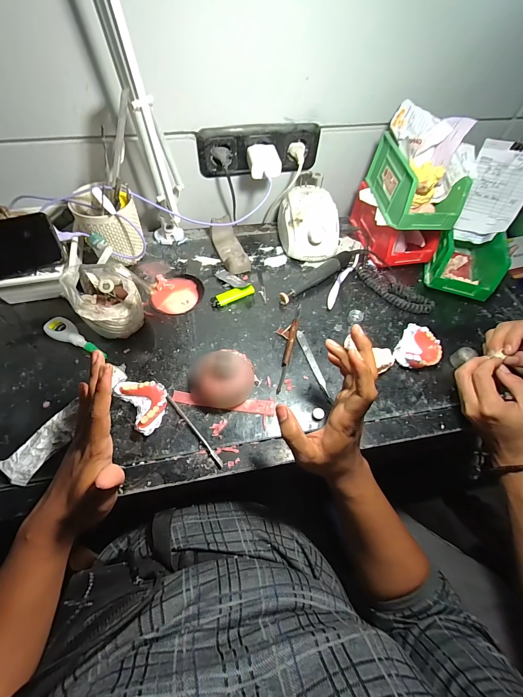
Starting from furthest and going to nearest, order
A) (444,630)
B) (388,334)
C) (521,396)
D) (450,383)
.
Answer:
(388,334)
(450,383)
(521,396)
(444,630)

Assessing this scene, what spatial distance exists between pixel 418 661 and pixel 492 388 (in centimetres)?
31.0

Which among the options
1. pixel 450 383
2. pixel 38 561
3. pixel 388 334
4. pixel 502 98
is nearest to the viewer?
pixel 38 561

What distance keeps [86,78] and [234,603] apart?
0.678 m

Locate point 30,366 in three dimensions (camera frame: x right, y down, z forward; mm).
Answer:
(-341, 26, 448)

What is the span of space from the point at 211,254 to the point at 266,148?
0.208m

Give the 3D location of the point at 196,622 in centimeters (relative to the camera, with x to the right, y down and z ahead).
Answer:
(-6.0, 25.5, 28.3)

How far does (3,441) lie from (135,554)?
222mm

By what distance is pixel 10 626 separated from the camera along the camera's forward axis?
28.8 cm

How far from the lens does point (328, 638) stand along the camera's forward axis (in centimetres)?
25.6

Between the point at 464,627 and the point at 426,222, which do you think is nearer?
the point at 464,627

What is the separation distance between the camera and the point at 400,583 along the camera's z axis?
1.197 ft

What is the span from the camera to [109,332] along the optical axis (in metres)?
0.452

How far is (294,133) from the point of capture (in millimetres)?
536

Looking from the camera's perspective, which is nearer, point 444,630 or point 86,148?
point 444,630

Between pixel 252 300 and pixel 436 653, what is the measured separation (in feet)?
1.644

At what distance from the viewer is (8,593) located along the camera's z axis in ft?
0.951

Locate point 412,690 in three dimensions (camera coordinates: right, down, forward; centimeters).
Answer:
(11.4, 25.9, 23.0)

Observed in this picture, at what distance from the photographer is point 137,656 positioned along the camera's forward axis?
0.822 feet

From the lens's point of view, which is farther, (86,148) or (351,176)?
(351,176)

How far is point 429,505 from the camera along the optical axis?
87.2 centimetres

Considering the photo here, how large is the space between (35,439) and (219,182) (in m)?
0.518

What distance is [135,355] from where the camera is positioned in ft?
1.529
